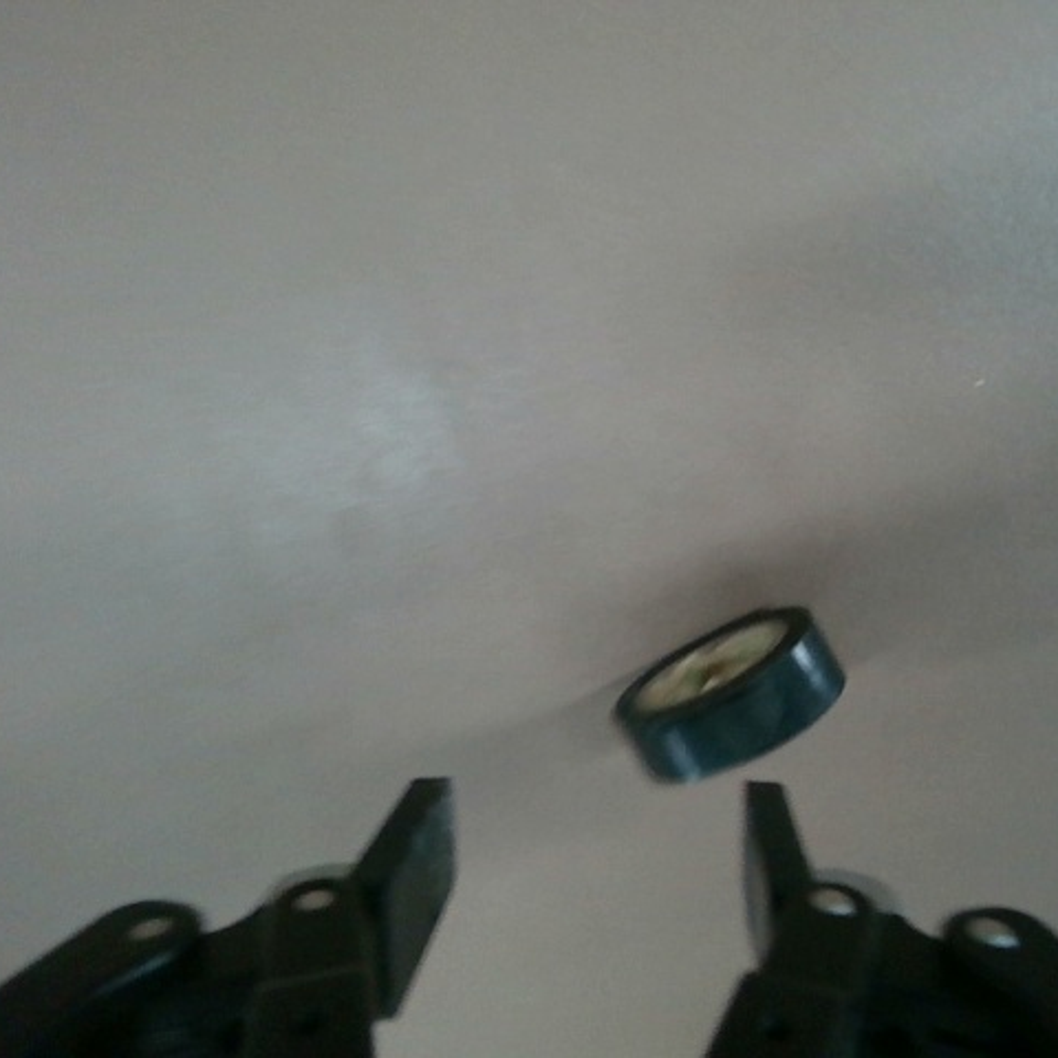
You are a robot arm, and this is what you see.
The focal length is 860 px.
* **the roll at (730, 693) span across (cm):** 5.2
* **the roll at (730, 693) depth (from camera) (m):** 0.192
